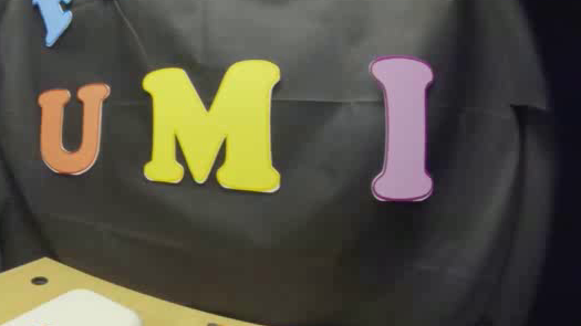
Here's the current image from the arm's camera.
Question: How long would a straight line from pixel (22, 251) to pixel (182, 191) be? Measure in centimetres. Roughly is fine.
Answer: 76 centimeters

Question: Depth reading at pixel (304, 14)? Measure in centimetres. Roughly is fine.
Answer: 65 centimeters

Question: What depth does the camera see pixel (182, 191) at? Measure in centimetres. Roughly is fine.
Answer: 74 centimeters

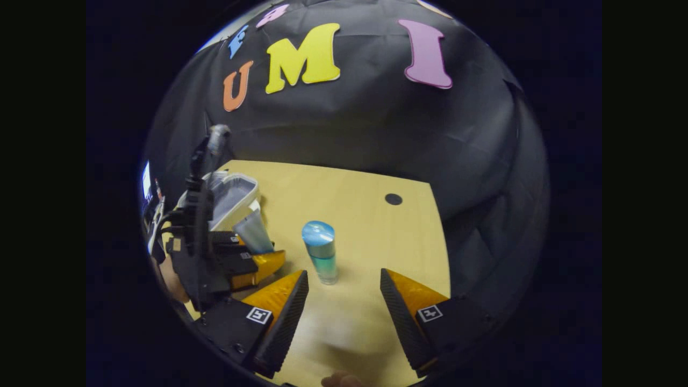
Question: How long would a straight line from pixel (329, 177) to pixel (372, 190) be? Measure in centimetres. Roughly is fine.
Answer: 16 centimeters

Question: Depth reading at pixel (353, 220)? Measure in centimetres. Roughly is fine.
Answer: 40 centimeters

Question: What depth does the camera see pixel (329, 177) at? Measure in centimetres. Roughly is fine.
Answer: 56 centimeters

